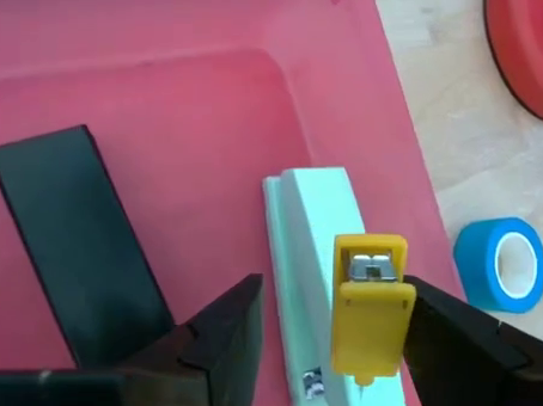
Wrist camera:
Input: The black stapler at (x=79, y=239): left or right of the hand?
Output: From what I can see, left.
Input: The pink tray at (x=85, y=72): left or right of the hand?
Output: From what I can see, left.
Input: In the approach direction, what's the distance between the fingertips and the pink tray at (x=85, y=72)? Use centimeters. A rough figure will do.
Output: I'd say 8 centimeters.
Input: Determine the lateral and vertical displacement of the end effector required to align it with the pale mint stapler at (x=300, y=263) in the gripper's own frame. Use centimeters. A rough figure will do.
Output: Go 1 centimeter to the left and 2 centimeters down.
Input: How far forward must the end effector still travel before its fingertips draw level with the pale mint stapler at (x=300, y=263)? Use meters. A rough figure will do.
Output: 0.06 meters along the approach axis.
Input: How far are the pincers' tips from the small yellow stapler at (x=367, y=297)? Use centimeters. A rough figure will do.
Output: It's 2 centimeters.
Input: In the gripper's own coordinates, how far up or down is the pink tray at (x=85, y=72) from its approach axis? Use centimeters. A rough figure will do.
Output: The up/down move of the end effector in its own frame that lines it up with the pink tray at (x=85, y=72) is 6 centimeters up.
